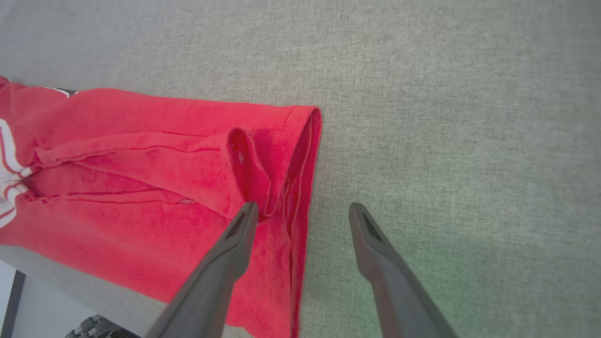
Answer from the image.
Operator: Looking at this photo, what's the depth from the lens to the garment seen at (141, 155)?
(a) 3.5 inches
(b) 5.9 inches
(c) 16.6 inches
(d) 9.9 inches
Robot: b
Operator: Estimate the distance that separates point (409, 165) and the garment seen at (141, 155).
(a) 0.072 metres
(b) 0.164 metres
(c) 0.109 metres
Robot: b
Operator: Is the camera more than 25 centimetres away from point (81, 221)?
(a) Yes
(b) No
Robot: b
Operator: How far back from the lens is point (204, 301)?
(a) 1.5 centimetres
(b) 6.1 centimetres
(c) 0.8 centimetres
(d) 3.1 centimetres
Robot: b
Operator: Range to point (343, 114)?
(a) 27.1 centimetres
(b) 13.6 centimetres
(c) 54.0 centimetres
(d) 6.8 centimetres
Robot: b
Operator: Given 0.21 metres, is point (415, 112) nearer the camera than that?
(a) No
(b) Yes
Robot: b
